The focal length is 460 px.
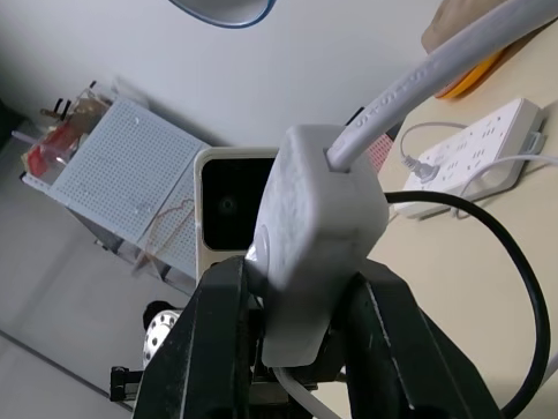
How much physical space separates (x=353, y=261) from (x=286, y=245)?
1.2 centimetres

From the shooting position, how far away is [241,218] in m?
0.185

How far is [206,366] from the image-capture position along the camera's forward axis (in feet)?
0.199

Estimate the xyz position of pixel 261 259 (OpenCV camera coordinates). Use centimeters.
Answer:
(-0.4, 1.0, 8.9)

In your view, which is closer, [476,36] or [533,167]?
[476,36]

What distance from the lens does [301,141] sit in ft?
0.254

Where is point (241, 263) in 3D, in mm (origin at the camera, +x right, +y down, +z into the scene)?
(-7, 10, 85)

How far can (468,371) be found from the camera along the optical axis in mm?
65

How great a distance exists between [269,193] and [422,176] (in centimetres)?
49.1

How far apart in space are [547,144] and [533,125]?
32 millimetres

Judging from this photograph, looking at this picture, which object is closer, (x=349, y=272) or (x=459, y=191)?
(x=349, y=272)

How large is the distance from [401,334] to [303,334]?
3.0 centimetres

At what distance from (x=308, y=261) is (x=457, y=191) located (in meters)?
0.428

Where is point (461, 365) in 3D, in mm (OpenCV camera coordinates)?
(26, 22, 65)

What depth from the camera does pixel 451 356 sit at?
2.60 inches

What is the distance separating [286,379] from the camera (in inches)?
4.36

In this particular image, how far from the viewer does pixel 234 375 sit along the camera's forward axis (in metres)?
0.060

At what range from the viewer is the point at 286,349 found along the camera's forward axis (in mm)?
97

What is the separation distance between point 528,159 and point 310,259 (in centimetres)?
39.5

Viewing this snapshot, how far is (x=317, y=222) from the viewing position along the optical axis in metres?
0.073

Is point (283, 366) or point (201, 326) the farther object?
point (283, 366)

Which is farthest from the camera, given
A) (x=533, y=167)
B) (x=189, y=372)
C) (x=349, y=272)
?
(x=533, y=167)

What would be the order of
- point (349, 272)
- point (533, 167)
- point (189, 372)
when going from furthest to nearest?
1. point (533, 167)
2. point (349, 272)
3. point (189, 372)
